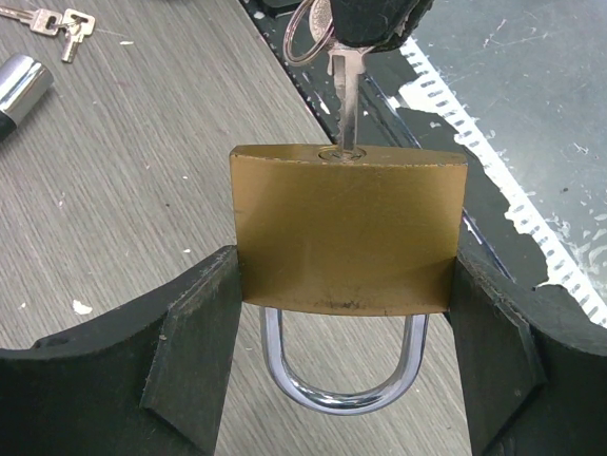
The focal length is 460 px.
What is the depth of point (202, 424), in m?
0.106
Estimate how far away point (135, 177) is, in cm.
28.4
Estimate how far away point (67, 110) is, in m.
0.286
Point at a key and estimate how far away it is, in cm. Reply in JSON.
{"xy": [43, 20], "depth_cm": 30.1}
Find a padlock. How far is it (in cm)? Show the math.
Location: (347, 221)
Opposite edges: (236, 228), (457, 232)
Size in the image = √((457 - 236)² + (232 - 228)²) = 221 px
Physical size ≈ 6.4 cm
Depth = focal length × physical size / size in the image = 460 × 6.4 / 221 = 13.3 cm
